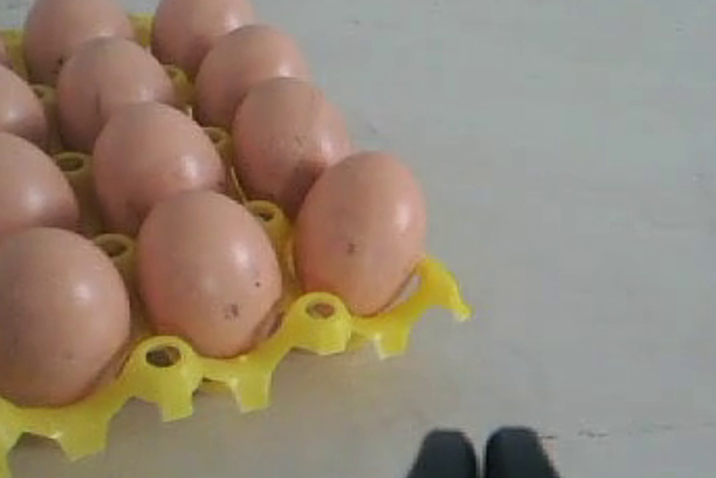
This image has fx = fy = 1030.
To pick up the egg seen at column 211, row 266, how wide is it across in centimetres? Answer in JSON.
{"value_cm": 4.0}
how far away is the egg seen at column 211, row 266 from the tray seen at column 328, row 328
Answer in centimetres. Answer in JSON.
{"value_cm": 3.9}
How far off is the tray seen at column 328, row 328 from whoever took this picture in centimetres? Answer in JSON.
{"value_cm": 30.4}
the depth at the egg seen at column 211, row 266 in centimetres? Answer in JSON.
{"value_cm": 29.1}
